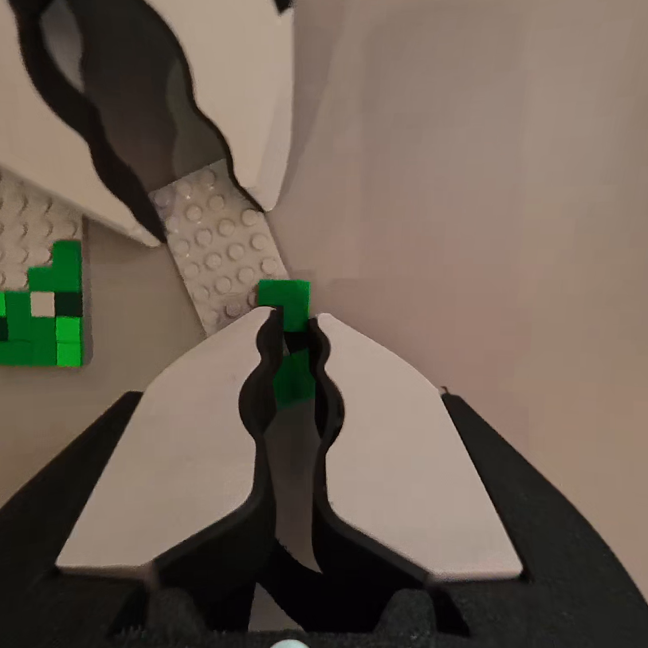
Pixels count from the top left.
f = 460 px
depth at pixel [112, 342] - 152 millimetres
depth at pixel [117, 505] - 68 millimetres
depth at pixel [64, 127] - 105 millimetres
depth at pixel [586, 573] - 64 millimetres
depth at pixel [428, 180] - 154 millimetres
